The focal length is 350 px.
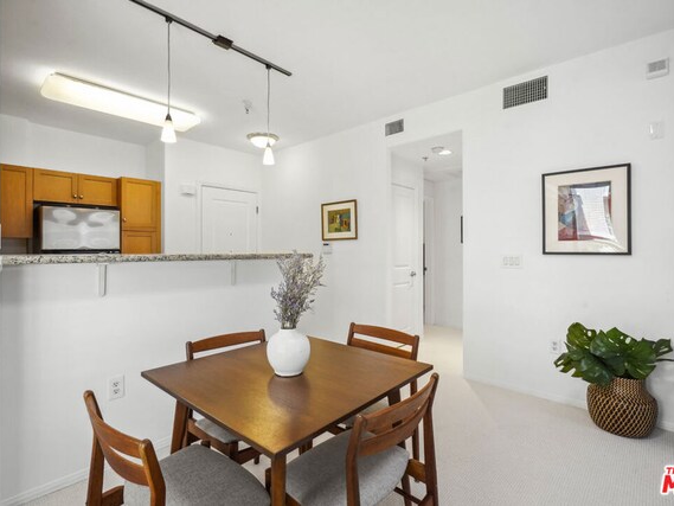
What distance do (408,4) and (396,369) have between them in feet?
7.11

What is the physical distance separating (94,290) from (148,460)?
142cm

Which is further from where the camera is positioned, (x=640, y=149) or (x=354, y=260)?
(x=354, y=260)

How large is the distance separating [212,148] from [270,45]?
2.70 meters

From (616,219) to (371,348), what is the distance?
2.13 m

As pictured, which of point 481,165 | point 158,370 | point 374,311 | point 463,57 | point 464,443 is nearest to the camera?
point 158,370

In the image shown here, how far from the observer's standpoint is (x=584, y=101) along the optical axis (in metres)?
2.71

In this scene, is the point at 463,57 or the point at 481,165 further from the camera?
the point at 481,165

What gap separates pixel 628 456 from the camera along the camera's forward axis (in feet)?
6.82

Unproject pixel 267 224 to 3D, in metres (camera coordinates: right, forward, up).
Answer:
(-1.10, 5.46, 0.45)

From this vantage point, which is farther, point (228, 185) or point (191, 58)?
point (228, 185)

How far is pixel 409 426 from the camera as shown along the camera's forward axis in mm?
1149

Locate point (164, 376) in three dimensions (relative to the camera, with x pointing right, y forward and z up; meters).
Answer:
(-0.73, 1.46, -0.52)

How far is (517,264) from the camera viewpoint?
3.07 metres

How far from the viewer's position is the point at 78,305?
6.17ft

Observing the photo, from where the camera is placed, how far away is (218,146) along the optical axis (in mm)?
5018

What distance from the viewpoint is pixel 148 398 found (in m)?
2.15

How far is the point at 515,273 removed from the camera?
3.08 m

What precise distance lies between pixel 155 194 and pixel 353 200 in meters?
2.58

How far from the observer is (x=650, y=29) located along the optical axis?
2.38 metres

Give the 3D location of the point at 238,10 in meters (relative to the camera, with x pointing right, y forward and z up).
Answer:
(-0.63, 2.21, 1.55)

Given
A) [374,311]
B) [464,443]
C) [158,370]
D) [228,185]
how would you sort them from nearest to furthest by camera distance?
[158,370] < [464,443] < [374,311] < [228,185]

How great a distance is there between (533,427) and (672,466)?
71 centimetres
